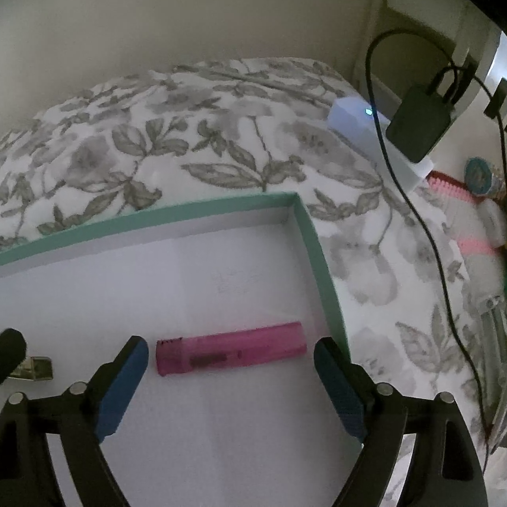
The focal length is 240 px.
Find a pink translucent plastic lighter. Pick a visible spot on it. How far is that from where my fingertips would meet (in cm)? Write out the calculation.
Where the fingertips would meet: at (230, 339), depth ≈ 12.9 cm
Pink translucent plastic lighter: at (260, 345), depth ≈ 12.3 cm
Ahead = object depth - fingertip depth = 12.3 - 12.9 = -0.6 cm
Right of the fingertips ≈ 1.6 cm
Down from the fingertips ≈ 0.2 cm
Total distance = √(ahead² + right² + down²) = √((-0.6)² + 1.6² + 0.2²) = 1.7 cm
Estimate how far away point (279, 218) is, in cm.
15.0
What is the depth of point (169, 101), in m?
0.216
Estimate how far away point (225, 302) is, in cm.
14.0
